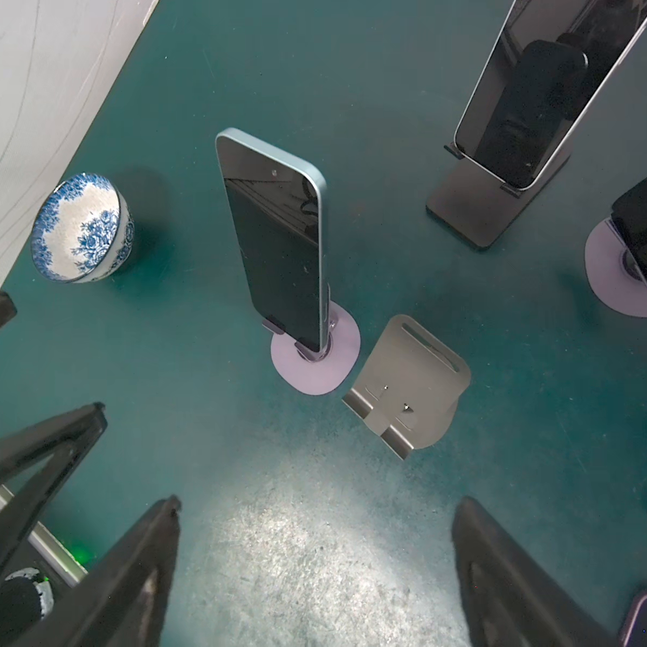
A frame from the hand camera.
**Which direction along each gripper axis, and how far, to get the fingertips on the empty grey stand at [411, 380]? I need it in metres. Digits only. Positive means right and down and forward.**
(0.065, 0.055, 0.128)

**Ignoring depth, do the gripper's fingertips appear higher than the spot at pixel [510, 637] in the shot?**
yes

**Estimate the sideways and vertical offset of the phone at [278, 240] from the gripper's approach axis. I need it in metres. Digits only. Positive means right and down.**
(-0.018, -0.027)

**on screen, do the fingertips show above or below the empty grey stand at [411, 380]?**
below

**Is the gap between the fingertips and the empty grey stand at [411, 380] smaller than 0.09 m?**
no

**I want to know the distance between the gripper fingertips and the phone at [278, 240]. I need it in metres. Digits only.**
0.149

